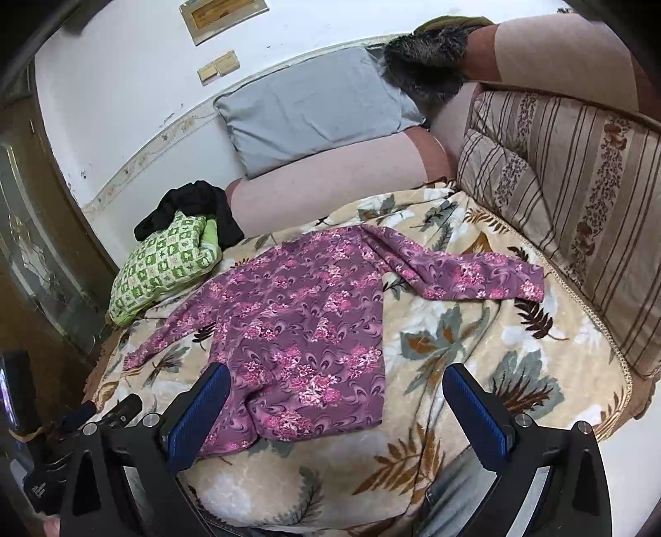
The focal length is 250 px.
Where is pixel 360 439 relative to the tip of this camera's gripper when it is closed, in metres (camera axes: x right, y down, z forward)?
(0.036, 0.154, 0.161)

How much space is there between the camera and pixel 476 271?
0.387 m

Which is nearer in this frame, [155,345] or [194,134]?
[155,345]

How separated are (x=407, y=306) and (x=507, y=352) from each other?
193 millimetres

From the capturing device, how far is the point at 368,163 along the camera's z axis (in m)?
0.708

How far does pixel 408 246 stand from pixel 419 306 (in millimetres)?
132

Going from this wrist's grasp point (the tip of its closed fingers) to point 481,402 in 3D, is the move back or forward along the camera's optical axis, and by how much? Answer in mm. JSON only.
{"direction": "back", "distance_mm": 52}

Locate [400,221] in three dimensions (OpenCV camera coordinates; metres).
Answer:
(0.180, -0.185, 0.633)

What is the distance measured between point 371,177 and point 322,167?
6.34 inches

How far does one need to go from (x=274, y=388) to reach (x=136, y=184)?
122.4cm

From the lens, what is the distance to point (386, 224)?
63.8 cm

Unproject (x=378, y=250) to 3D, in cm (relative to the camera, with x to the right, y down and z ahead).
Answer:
(10.2, -9.3, 55.1)

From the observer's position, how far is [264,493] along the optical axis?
26.7cm

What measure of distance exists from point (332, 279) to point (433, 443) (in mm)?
386

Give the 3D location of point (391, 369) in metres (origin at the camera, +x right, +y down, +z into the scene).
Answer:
(0.085, 0.113, 0.352)

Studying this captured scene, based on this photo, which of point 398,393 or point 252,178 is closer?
point 398,393

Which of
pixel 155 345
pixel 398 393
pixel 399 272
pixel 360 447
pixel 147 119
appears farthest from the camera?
pixel 147 119

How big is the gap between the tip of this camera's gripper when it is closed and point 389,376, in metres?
0.246

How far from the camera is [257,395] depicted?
1.151ft

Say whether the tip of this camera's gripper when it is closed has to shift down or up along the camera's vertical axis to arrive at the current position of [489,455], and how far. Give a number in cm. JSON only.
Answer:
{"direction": "down", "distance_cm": 2.0}

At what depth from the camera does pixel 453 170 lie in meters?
0.685

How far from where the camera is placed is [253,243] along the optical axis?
0.787m

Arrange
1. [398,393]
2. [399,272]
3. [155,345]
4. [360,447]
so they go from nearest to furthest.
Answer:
[360,447], [398,393], [399,272], [155,345]

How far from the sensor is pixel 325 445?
0.298 m

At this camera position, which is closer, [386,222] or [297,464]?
[297,464]

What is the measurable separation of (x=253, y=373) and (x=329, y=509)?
0.743ft

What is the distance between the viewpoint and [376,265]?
52.0 cm
